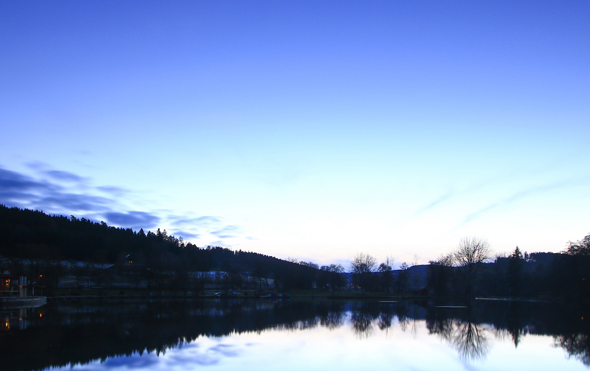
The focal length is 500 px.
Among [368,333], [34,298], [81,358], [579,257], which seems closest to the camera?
[81,358]

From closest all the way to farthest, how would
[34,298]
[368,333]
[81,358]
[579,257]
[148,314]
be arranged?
[81,358], [368,333], [148,314], [34,298], [579,257]

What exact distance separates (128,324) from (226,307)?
26.3 metres

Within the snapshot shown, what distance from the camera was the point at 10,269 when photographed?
6634cm

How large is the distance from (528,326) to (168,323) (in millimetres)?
22418

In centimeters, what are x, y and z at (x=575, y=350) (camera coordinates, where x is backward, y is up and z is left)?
(-2074, -670, -1133)

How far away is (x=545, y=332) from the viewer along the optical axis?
92.6ft

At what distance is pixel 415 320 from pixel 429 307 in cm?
2489

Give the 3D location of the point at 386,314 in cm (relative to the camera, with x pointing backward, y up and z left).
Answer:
(-4524, -1159, -810)

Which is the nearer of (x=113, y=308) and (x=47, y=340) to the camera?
(x=47, y=340)

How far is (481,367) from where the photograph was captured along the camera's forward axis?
16235 millimetres

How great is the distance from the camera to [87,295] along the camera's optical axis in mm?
70138

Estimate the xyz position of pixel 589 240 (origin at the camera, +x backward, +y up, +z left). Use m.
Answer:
(-77.24, -8.35, -44.07)

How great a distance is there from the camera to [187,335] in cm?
2416

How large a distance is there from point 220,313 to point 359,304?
30658 millimetres

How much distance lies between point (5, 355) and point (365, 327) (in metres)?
20.9

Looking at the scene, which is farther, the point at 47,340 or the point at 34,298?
the point at 34,298

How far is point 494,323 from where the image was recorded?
33842 millimetres

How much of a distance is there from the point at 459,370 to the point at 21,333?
1911cm

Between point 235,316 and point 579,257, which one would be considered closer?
point 235,316

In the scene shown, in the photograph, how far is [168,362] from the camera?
1614cm

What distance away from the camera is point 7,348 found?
17.7 m

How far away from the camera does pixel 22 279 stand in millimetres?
49601
